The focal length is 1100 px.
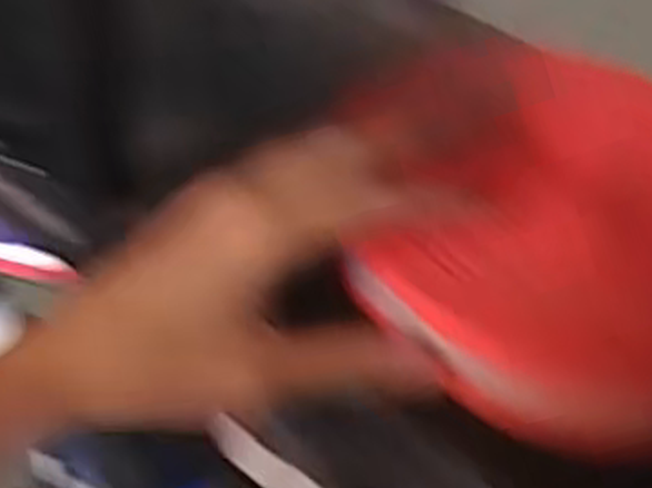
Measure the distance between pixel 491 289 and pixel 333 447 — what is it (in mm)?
165

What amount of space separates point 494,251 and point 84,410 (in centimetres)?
14.5

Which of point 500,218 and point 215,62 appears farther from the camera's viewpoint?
point 215,62

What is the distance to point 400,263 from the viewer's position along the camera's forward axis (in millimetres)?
364

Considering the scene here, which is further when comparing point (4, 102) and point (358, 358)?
point (4, 102)

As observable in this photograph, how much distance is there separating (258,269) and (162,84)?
18.1cm

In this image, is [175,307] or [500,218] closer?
[175,307]

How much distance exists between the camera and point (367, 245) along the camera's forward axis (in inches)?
14.24

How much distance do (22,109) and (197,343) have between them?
17.7 cm

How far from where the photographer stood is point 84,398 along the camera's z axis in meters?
0.356

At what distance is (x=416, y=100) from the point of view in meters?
0.425

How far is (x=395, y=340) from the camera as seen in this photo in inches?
14.15

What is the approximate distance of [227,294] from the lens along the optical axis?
0.345 m

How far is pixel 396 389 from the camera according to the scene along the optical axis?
0.364 meters

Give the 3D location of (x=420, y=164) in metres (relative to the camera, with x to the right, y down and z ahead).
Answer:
(0.033, -0.028, 0.378)

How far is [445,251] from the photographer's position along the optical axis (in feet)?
1.211

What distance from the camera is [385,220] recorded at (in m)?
0.366

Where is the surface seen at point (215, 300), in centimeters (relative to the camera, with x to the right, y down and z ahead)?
(-3.4, 1.7, 34.5)

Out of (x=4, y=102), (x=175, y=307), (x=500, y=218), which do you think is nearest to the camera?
(x=175, y=307)

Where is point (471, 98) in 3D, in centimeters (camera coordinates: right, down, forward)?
(5.7, -5.7, 42.4)

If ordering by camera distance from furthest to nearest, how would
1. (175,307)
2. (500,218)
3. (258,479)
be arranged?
(258,479) > (500,218) > (175,307)

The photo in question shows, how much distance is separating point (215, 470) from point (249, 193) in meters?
0.218

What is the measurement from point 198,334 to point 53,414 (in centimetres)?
5.8
